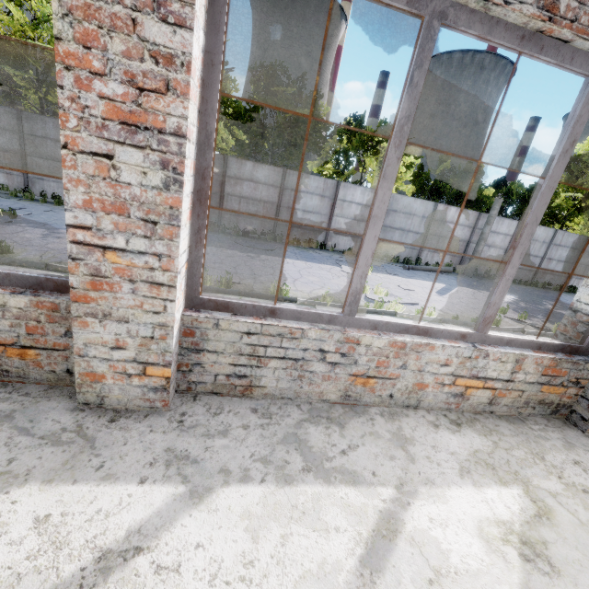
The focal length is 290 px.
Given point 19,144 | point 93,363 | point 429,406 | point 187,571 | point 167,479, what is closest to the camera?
point 187,571

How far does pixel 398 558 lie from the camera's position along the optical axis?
155 cm

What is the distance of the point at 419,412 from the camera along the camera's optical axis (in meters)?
2.72

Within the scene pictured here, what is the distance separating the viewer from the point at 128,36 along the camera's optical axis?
138 cm

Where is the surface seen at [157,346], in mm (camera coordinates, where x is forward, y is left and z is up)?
(1959, 909, -346)

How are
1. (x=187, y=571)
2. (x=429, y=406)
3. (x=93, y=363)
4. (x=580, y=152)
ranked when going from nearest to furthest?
(x=187, y=571)
(x=93, y=363)
(x=429, y=406)
(x=580, y=152)

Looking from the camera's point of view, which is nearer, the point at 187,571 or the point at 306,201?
the point at 187,571

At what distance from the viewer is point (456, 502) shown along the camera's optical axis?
75.6 inches

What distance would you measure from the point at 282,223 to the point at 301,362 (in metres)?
14.8

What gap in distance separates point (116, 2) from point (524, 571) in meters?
3.51

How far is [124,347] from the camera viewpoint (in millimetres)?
1930

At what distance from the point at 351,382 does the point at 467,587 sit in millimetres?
1335

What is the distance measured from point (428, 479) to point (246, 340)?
63.7 inches

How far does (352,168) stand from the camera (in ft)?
66.2

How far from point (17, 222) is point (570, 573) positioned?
14374 mm

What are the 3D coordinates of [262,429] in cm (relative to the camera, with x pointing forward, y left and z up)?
(218, 23, -100)

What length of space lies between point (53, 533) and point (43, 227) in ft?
39.0

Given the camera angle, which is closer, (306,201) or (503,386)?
(503,386)

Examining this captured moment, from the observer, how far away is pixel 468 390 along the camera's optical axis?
2.76m

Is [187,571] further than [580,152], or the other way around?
[580,152]

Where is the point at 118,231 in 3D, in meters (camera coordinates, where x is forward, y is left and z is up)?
(1.67, 1.00, 0.36)

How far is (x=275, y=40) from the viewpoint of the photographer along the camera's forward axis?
68.3 meters

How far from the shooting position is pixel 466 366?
2.65 metres
